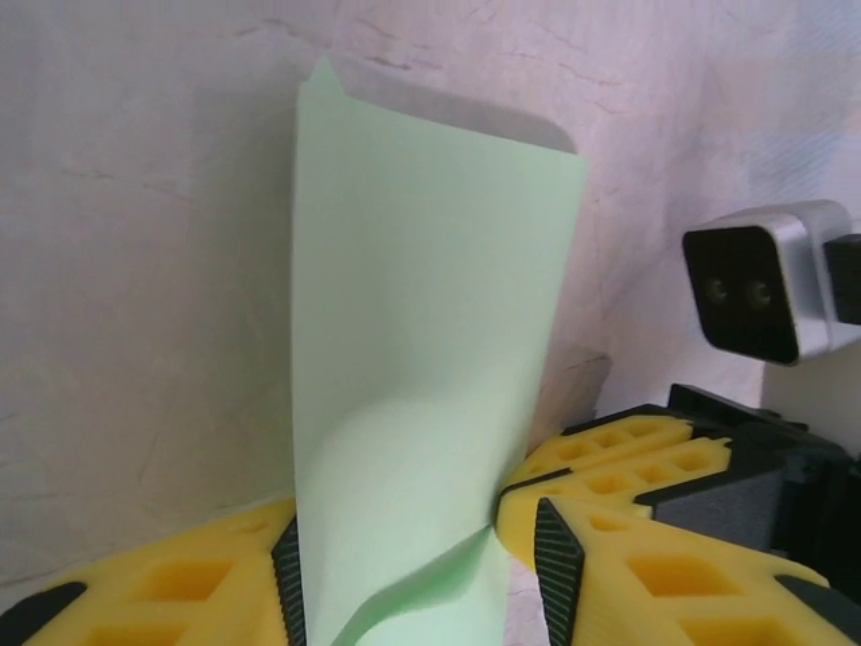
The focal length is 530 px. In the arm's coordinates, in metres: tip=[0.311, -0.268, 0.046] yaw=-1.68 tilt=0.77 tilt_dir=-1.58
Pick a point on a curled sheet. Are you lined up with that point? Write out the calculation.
Curled sheet: pixel (419, 338)
Going straight down, the gripper lands at: (351, 469)
Gap right in the image ≈ 0.021 m
Gap up in the image ≈ 0.023 m
Image right, in the arm's axes = (cos(yaw), sin(yaw)) = (cos(-1.68), sin(-1.68)) = (-0.109, -0.994)
Image up, in the arm's axes = (-sin(yaw), cos(yaw)) = (0.994, -0.109)
Move = gap right * image right + gap up * image up = 0.021 * (-0.109, -0.994) + 0.023 * (0.994, -0.109) = (0.021, -0.023) m
New position = tip + move = (0.311, -0.268) + (0.021, -0.023) = (0.332, -0.291) m
Distance to move = sqrt(0.021^2 + (-0.023)^2) = 0.031 m
Lined up (within 0.02 m)? 0.031 >= 0.02, so no
